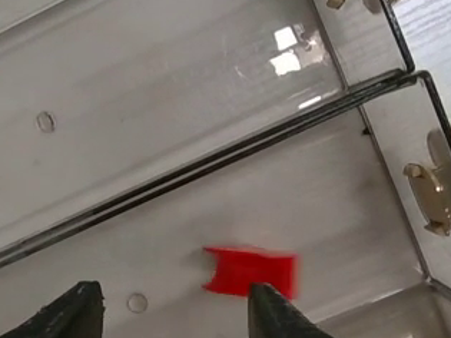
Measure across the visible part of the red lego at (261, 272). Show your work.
Actual size ≈ 3.2 cm
Opposite edges: (214, 270), (297, 275)
Size in the image = √((297 - 214)² + (275 - 270)²) = 83 px
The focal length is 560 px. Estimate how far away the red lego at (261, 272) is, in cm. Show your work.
Distance = focal length × actual size / size in the image = 560 × 3.2 / 83 = 21.6 cm
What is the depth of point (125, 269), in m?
0.222
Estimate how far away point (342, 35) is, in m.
0.205
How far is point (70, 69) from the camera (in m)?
0.211
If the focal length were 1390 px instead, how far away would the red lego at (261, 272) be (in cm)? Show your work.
Distance = focal length × actual size / size in the image = 1390 × 3.2 / 83 = 53.6 cm
